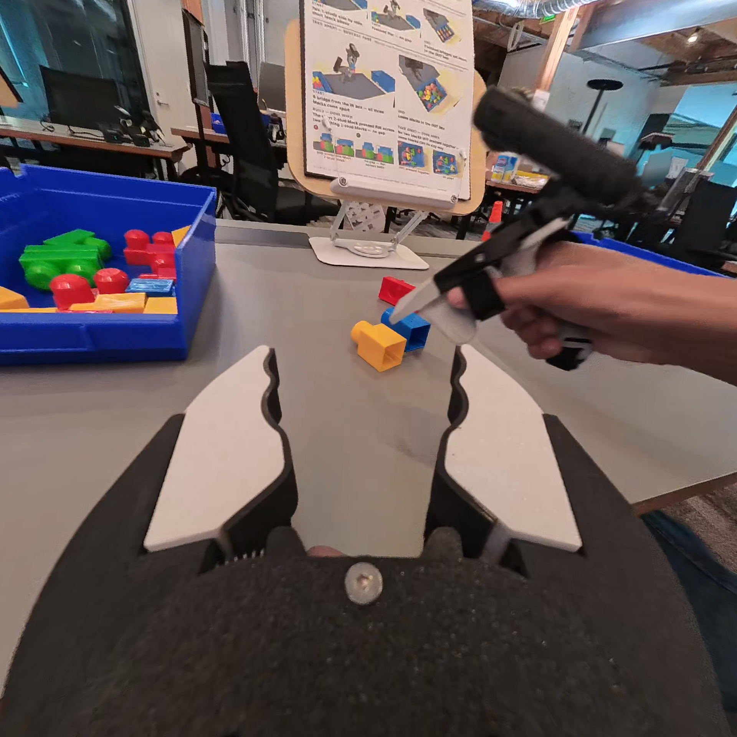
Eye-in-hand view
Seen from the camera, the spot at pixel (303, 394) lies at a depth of 27.3 centimeters.
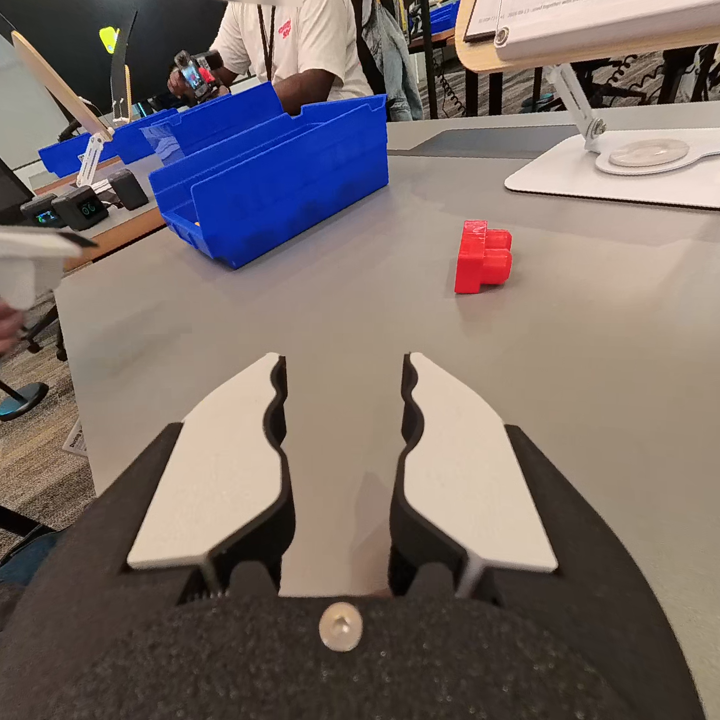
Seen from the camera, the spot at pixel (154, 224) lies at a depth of 69.1 centimeters.
